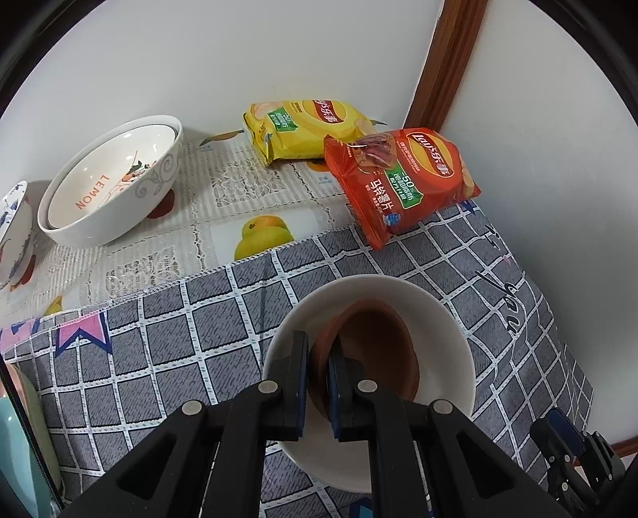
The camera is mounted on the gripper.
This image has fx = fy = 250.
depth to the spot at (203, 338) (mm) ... 164
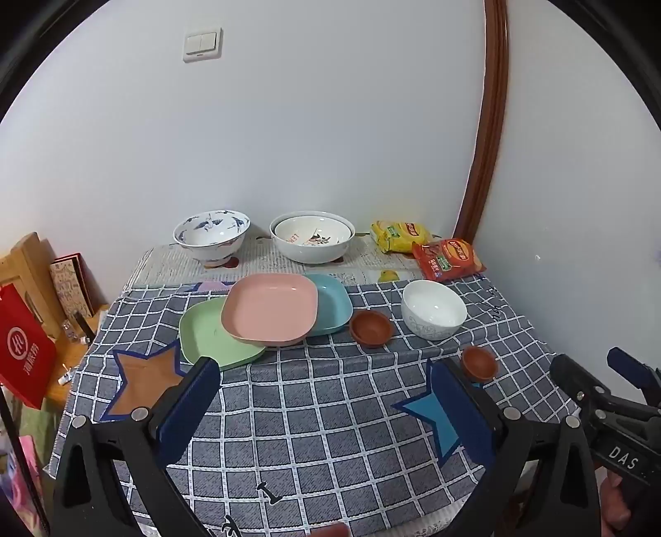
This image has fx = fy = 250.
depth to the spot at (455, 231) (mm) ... 804
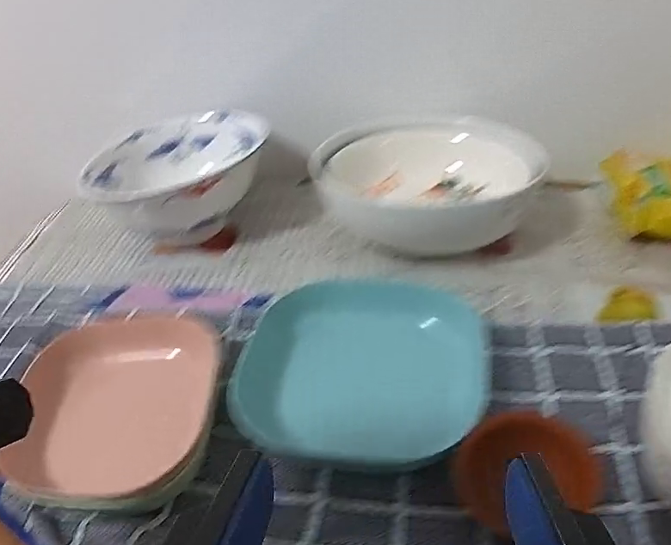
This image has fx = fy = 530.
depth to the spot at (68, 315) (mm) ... 393
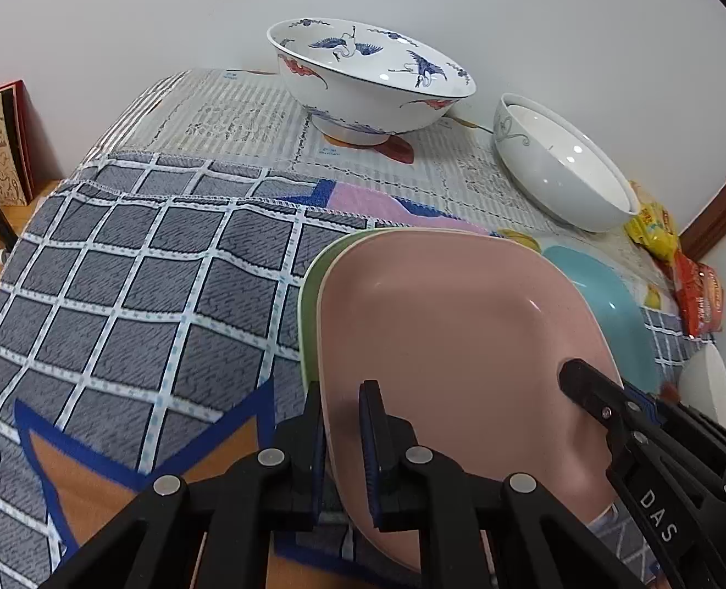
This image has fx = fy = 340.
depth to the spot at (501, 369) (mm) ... 156
